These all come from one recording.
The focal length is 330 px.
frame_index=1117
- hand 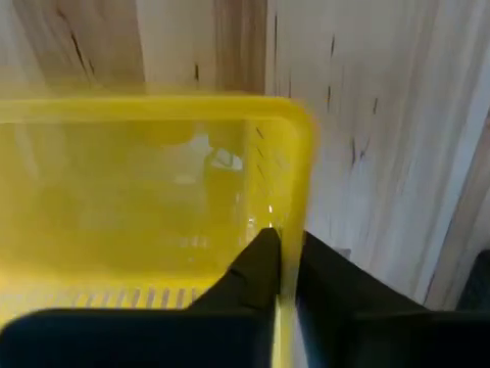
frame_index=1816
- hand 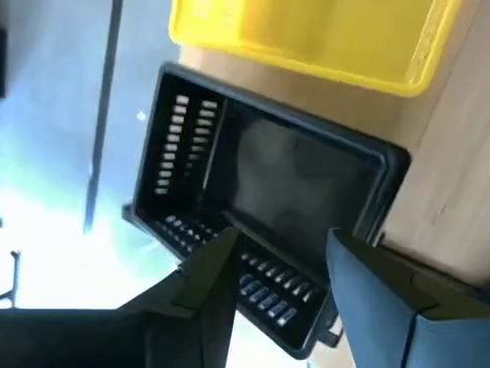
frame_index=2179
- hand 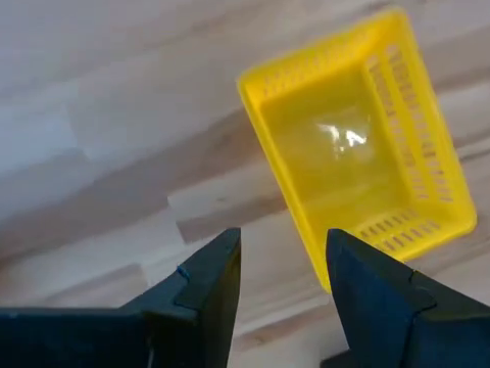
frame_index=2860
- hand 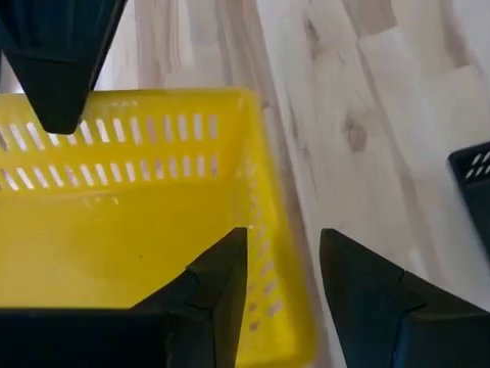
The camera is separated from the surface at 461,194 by 25.1 cm.
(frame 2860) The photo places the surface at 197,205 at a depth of 20.8 cm.
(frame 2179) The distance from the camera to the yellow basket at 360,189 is 26.8 cm.
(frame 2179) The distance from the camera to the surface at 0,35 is 24.8 cm.
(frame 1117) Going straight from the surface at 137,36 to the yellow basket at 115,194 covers 6.4 cm.
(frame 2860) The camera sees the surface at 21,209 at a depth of 20.4 cm.
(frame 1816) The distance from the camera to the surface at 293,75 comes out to 23.1 cm.
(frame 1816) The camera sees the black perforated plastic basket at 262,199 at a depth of 25.3 cm.
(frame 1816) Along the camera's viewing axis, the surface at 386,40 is 20.0 cm out.
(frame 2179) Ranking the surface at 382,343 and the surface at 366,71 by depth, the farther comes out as the surface at 366,71.
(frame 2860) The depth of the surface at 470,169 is 23.8 cm.
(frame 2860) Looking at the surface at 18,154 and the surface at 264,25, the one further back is the surface at 264,25.
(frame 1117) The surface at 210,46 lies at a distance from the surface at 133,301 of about 11.8 cm.
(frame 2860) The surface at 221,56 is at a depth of 38.7 cm.
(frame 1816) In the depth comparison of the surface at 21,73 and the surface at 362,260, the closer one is the surface at 362,260.
